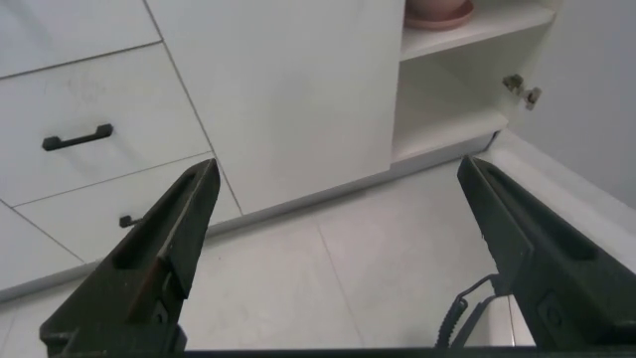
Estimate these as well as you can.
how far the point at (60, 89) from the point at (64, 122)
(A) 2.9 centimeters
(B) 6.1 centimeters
(B) 6.1 centimeters

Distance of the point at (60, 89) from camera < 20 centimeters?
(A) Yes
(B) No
(B) No

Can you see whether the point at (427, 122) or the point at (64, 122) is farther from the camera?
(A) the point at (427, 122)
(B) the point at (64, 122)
(A) the point at (427, 122)

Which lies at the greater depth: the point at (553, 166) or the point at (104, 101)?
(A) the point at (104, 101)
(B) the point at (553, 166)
(B) the point at (553, 166)

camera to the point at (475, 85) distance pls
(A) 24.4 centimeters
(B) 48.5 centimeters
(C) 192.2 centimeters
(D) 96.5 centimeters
(D) 96.5 centimeters

